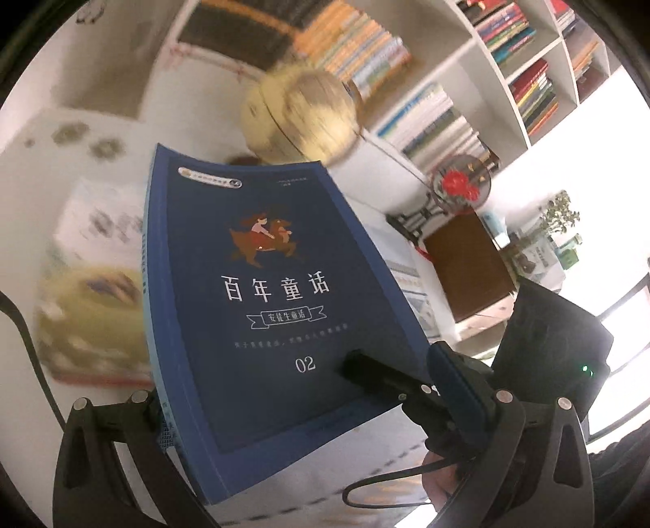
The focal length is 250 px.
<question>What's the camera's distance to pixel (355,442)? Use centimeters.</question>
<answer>Estimated at 30.8 centimeters.</answer>
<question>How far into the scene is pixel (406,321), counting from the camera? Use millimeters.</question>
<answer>I'd estimate 164 millimeters.</answer>
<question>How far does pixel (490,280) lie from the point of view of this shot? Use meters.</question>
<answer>That's 0.692 meters.</answer>
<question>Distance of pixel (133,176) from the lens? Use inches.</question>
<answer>Roughly 11.7 inches from the viewpoint.</answer>
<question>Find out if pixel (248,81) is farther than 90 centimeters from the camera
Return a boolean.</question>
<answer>False</answer>
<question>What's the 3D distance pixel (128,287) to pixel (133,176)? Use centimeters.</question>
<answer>Close to 20.8 centimeters.</answer>
